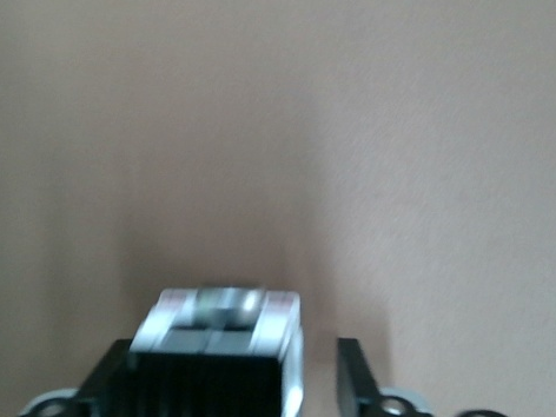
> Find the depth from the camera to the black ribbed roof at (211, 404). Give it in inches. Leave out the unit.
4.9
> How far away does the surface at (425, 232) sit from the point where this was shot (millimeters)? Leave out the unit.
160
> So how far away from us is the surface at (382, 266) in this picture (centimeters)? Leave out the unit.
16.1
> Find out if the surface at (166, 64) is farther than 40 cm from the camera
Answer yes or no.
no
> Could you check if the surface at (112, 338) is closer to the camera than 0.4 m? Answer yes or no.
yes
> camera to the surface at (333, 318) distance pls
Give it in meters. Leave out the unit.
0.162
